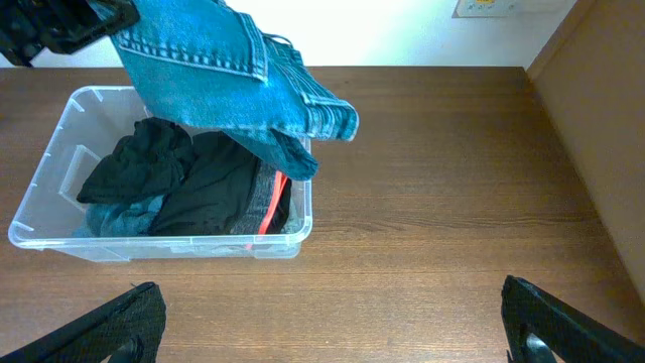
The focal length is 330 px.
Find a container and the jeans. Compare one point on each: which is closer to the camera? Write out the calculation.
Container: pixel (104, 109), depth ≈ 56.2 cm
Jeans: pixel (220, 77), depth ≈ 26.1 cm
Compare the depths: 26.1 < 56.2
Closer to the camera: jeans
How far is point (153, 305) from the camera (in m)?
0.083
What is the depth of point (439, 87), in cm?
76.4
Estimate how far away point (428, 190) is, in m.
0.619
